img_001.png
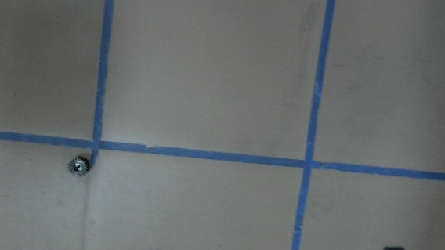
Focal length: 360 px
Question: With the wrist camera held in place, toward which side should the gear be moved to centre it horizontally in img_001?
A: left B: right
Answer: B: right

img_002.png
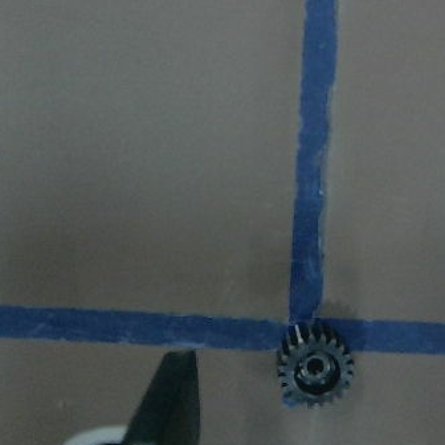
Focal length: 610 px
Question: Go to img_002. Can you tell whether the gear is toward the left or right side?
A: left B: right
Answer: B: right

